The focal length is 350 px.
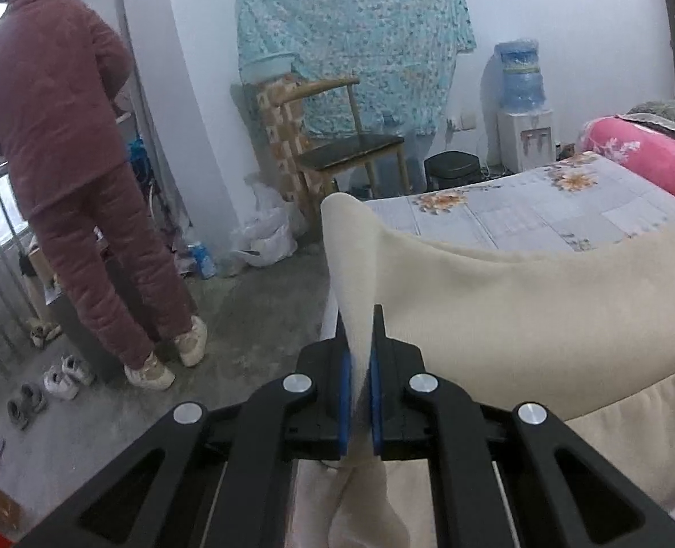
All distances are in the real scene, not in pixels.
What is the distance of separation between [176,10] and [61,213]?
3.641 ft

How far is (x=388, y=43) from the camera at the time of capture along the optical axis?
5.217 ft

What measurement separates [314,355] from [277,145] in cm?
182.9

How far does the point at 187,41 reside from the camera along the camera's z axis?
1.228m

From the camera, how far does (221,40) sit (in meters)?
1.475

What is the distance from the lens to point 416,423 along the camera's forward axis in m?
0.077

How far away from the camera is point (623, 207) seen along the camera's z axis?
0.433 m

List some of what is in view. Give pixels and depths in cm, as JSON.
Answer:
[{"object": "large cream fleece garment", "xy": [557, 312], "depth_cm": 16.2}, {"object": "floral quilt", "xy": [540, 209], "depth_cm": 50.8}, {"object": "wooden chair", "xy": [352, 146], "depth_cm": 143.0}]

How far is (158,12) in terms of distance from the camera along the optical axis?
111.2cm

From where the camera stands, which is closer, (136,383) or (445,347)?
(445,347)

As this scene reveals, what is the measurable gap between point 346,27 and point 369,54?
20.5cm

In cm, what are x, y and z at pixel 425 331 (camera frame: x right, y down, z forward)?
(4.2, 2.8, 16.4)

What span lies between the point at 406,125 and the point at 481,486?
200.5 centimetres

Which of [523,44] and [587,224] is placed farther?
[523,44]

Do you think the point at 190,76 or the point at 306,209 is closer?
the point at 190,76

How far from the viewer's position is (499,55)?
1.501 meters

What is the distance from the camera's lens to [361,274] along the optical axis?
0.130 metres

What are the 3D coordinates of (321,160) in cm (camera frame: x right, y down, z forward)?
(-6.7, -45.9, 137.5)
